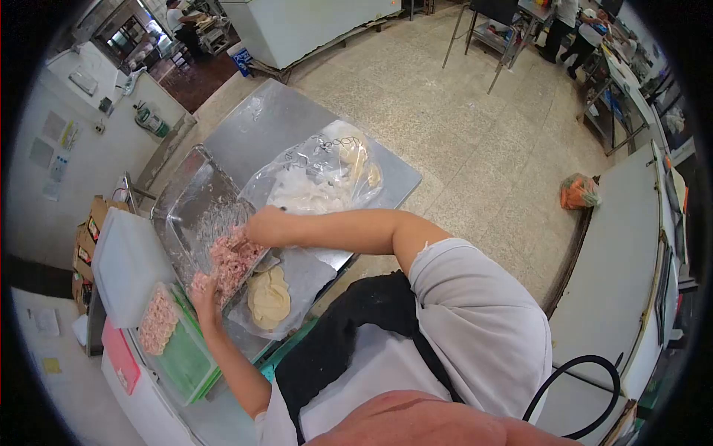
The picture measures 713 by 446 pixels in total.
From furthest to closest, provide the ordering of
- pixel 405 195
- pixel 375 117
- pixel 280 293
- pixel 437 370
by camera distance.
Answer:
pixel 375 117 → pixel 405 195 → pixel 280 293 → pixel 437 370

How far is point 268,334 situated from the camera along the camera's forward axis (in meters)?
0.516

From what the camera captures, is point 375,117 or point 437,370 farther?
point 375,117

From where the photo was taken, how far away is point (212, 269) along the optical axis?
569 millimetres

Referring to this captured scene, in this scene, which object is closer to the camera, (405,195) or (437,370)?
(437,370)

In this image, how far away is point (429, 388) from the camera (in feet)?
0.465

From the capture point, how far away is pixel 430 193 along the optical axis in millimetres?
1432

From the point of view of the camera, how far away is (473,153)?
1462 millimetres

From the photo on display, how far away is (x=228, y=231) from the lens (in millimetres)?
587

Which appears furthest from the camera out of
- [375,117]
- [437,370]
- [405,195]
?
[375,117]

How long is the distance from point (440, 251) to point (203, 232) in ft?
2.187

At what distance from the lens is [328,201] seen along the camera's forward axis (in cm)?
52.3

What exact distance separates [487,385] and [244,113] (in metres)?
0.944

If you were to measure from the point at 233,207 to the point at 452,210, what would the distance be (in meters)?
1.268

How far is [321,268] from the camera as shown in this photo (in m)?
0.548

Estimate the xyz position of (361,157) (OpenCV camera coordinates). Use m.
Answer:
(0.014, -0.155, 0.503)

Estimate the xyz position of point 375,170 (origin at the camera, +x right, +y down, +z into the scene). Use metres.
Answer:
(0.051, -0.138, 0.565)

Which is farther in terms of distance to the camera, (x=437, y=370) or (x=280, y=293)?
(x=280, y=293)

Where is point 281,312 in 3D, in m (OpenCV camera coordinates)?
(-0.182, 0.213, 0.513)

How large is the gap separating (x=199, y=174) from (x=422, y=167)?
4.275 ft

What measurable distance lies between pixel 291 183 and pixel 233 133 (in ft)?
1.302

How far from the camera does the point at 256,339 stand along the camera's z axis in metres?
0.521

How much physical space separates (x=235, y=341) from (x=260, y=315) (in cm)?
13.4
